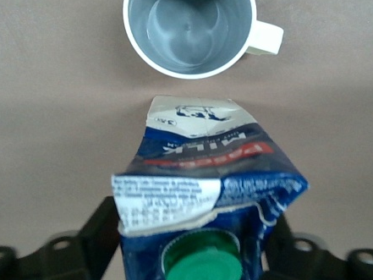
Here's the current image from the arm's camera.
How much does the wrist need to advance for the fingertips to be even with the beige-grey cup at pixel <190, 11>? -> 13.8 centimetres
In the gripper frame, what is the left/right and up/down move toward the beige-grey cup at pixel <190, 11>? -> Left by 0.9 centimetres, up by 13.1 centimetres
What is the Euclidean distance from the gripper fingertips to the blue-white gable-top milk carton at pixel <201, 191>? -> 6.0 centimetres
